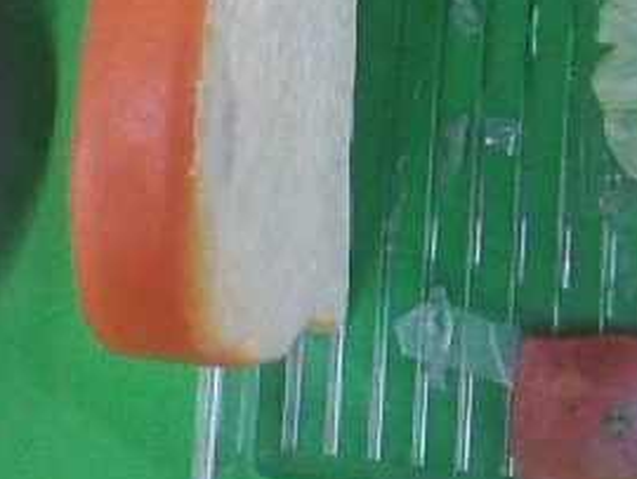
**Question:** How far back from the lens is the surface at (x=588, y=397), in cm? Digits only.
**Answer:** 29.9

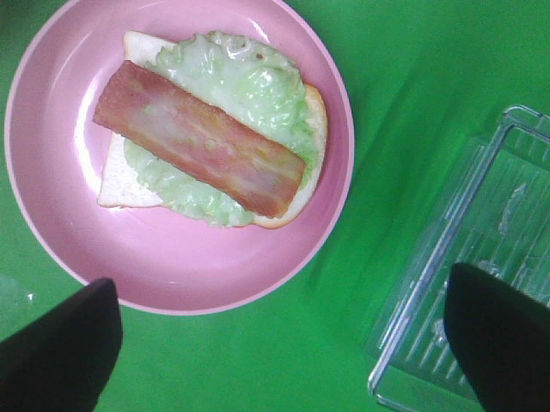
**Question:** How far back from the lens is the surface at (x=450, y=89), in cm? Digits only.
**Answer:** 28.8

